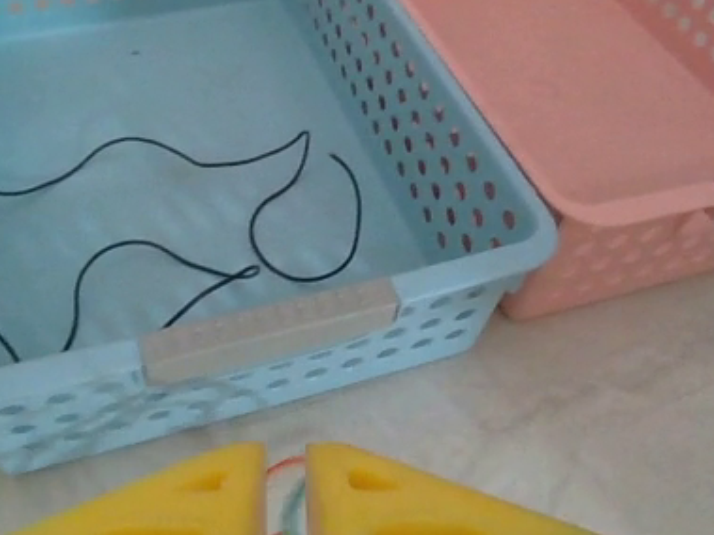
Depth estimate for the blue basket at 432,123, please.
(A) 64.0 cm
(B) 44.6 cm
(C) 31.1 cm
(C)
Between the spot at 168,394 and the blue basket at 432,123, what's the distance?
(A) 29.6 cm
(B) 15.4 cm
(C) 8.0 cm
(B)
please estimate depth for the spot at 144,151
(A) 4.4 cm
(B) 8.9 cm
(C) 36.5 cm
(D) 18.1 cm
(C)
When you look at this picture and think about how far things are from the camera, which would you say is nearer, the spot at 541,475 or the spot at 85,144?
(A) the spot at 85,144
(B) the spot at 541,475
(B)
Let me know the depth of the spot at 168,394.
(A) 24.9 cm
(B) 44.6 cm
(A)
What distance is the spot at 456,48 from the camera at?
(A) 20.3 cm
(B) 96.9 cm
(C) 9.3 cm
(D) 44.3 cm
(D)
